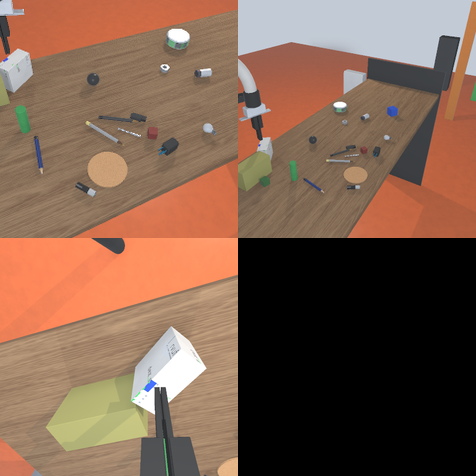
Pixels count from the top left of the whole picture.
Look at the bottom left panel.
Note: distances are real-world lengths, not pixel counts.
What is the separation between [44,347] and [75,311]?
3.193 feet

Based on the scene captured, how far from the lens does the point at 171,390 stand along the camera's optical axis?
18.5 cm

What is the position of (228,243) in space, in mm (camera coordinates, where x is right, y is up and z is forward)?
(643, 677, 829)

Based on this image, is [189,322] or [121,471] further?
[121,471]

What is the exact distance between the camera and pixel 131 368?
0.918 ft

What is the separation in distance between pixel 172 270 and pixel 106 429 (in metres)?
1.035

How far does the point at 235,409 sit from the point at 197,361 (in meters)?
0.221

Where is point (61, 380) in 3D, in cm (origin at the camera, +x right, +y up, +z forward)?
(-10.1, -4.4, 31.6)

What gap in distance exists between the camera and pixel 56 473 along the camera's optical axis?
1.551 feet

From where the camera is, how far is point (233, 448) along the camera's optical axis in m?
0.342

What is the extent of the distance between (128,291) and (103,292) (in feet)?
0.567

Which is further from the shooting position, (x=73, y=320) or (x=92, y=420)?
(x=73, y=320)

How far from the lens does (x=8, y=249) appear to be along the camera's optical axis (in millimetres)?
1090

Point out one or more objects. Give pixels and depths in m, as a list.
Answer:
- box (166,369): 0.173 m
- coaster (236,467): 0.367 m
- block (98,415): 0.223 m

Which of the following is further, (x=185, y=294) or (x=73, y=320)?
(x=73, y=320)

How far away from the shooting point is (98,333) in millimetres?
259

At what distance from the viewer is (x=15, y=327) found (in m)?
1.332

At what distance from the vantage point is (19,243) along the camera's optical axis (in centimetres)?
106.3
